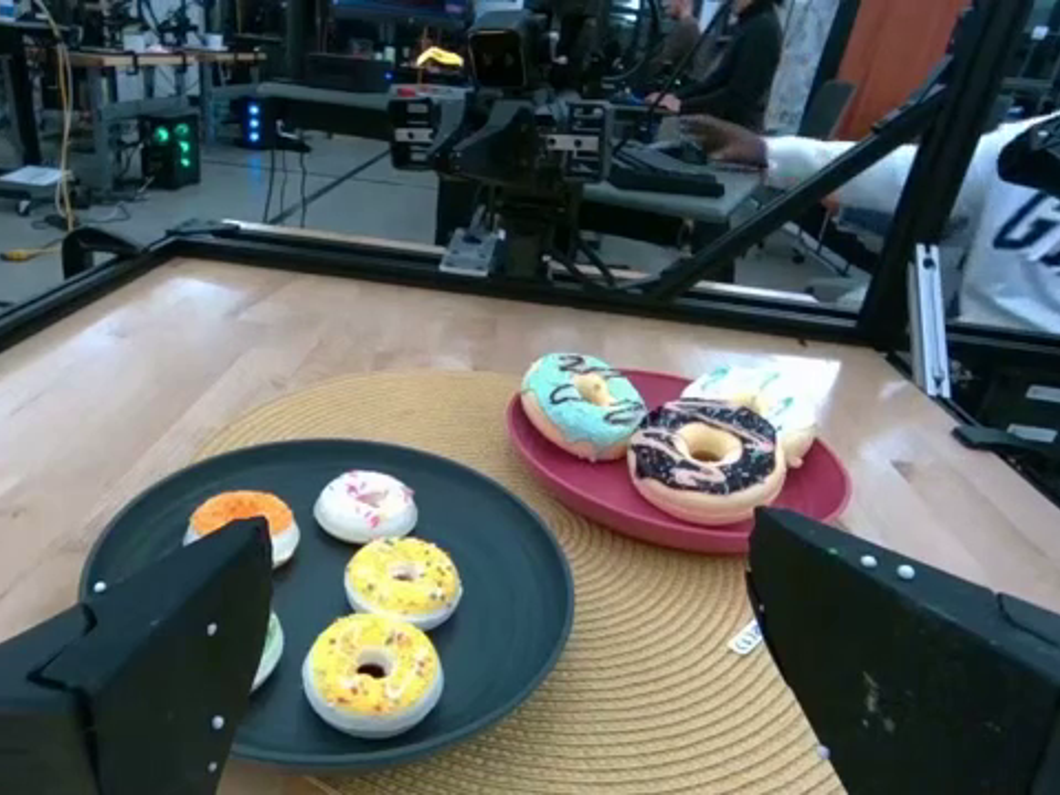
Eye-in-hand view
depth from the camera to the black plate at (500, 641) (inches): 11.2
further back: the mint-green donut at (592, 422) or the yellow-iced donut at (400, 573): mint-green donut
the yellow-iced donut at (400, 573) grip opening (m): 0.049
